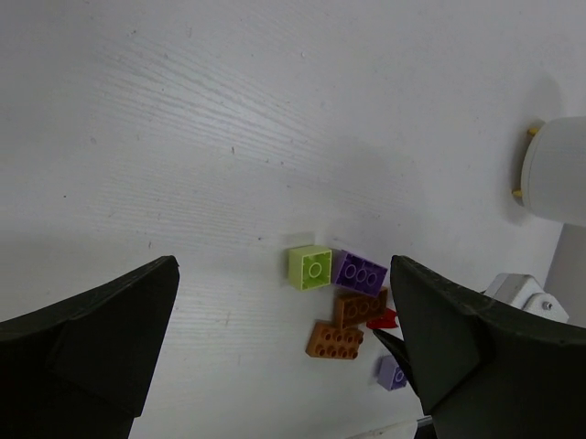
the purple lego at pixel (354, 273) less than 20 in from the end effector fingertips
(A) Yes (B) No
A
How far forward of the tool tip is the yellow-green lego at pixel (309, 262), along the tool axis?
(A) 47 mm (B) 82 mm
B
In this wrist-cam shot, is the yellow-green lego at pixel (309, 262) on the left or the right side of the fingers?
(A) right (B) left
A
